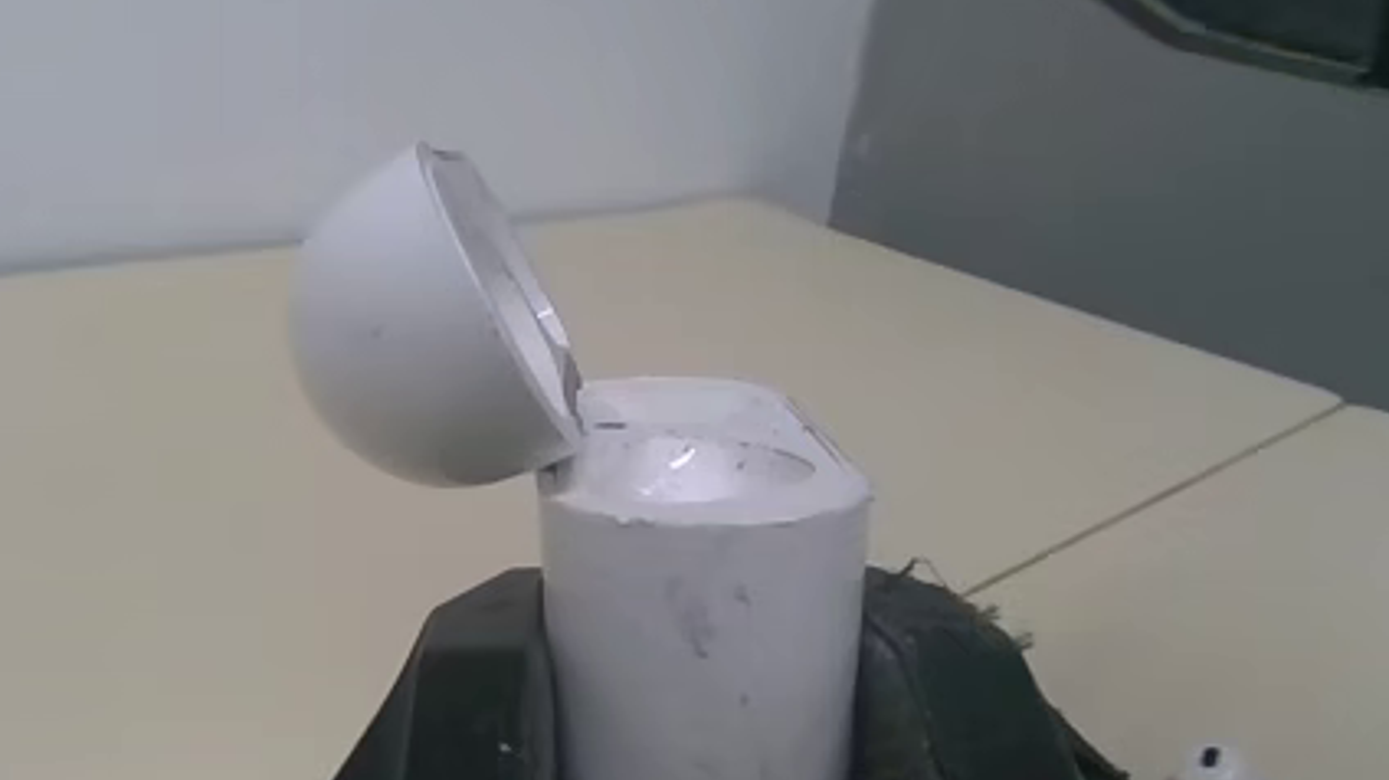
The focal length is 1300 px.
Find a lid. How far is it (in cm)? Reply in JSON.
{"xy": [434, 362], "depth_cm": 7.0}
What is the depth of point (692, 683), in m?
0.073
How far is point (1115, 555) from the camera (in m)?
0.425
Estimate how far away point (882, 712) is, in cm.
7.6
